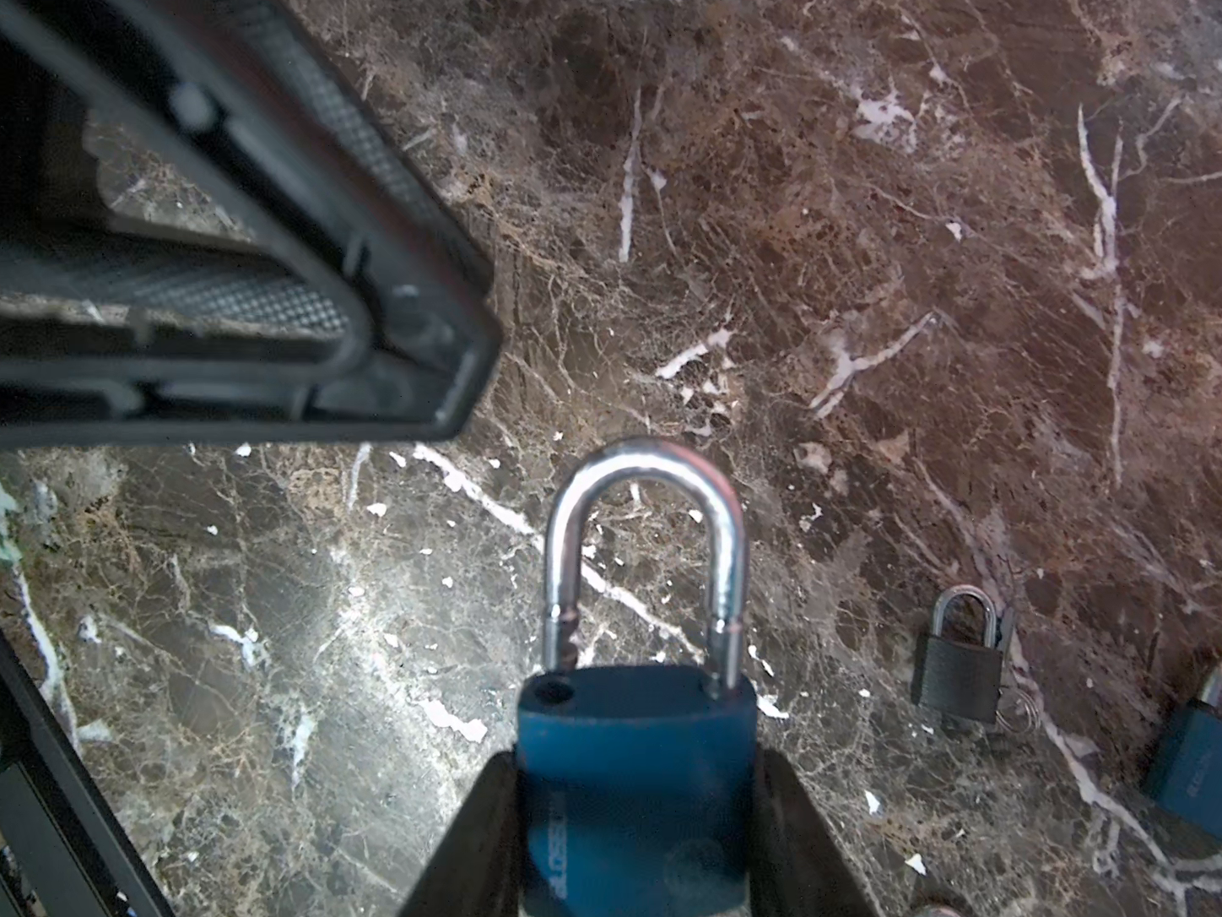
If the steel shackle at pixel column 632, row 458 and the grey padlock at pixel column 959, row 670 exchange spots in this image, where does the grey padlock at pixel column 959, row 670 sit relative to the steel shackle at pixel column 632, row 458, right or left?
left

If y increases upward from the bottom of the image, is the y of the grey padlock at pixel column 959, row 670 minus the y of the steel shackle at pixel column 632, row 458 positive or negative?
negative

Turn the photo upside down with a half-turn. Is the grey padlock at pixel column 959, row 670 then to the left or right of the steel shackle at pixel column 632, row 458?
left

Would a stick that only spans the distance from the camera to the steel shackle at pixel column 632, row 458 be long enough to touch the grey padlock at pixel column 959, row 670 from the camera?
no

